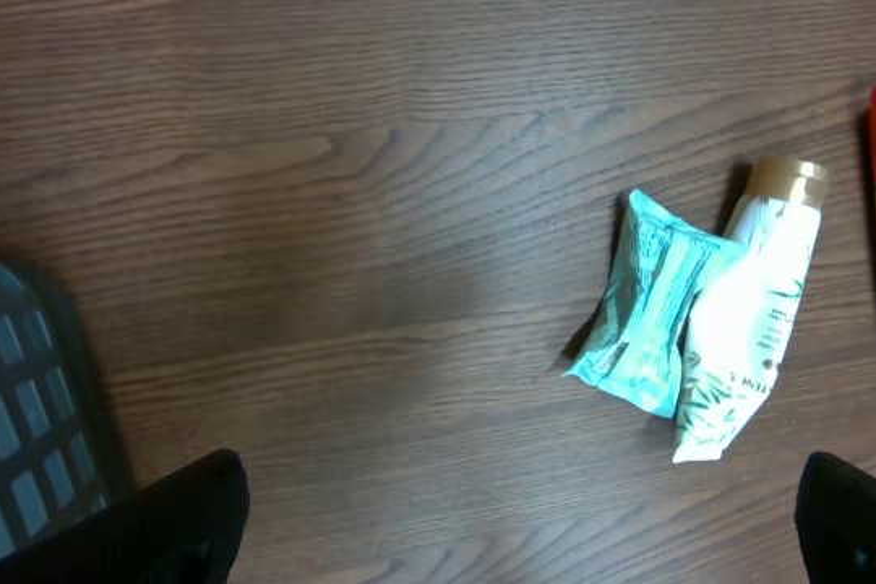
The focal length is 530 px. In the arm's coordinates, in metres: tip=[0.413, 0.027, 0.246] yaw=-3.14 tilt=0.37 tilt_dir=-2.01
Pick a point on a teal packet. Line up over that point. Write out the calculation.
Teal packet: at (672, 257)
Going straight down, the gripper lands at: (449, 297)
Offset right in the image ≈ 0.134 m
Offset up in the image ≈ 0.029 m
Image right, in the arm's axes = (cos(yaw), sin(yaw)) = (cos(-3.14), sin(-3.14)) = (-1.000, -0.002)
Image up, in the arm's axes = (-sin(yaw), cos(yaw)) = (0.002, -1.000)
Move = offset right × image right + offset up × image up = 0.134 × (-1.000, -0.002) + 0.029 × (0.002, -1.000) = (-0.134, -0.029) m
Goal = tip + move = (0.413, 0.027) + (-0.134, -0.029) = (0.279, -0.002) m
Distance to move = √((-0.134)² + (-0.029)²) = 0.137 m
Lined up to begin with (within 0.02 m)? 0.137 ≥ 0.02, so no
